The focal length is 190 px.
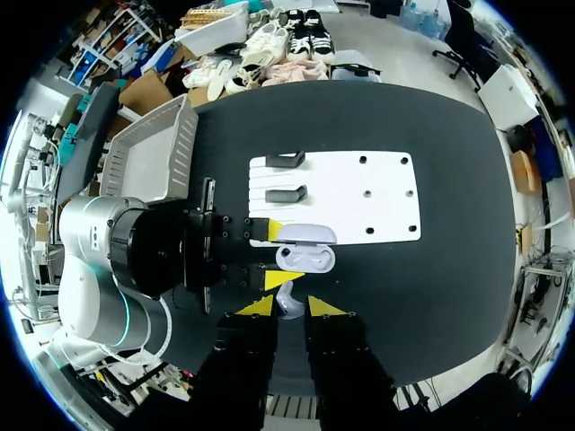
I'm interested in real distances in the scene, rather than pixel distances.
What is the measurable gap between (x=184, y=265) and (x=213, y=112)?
38.0 centimetres

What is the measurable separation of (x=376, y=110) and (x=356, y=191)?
189 millimetres

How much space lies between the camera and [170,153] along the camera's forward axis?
0.913 feet

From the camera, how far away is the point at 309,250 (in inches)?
6.06

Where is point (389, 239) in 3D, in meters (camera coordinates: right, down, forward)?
(0.163, 0.023, 0.285)

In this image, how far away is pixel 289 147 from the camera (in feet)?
1.08

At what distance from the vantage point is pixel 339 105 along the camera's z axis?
0.32 metres

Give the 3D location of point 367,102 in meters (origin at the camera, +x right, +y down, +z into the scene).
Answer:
(0.157, -0.254, 0.309)

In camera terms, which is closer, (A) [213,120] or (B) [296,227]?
(B) [296,227]

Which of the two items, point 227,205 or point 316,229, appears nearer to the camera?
point 316,229

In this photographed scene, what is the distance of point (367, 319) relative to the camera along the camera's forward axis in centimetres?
29.1

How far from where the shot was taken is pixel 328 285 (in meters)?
0.30

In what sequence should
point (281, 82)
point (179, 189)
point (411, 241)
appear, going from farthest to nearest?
point (281, 82)
point (179, 189)
point (411, 241)

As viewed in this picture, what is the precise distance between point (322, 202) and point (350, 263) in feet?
0.37

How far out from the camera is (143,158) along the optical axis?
15.72 inches

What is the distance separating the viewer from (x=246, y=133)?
1.132 ft

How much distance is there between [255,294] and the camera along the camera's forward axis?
32.4cm

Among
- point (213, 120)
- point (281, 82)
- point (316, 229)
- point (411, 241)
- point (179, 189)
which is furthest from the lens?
point (281, 82)

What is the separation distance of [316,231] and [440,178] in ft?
1.05

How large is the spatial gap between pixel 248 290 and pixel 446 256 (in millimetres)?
385

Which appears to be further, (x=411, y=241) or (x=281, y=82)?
(x=281, y=82)

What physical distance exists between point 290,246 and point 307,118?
0.28 metres

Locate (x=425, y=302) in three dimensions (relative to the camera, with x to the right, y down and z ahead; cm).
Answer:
(25.5, 14.6, 27.4)
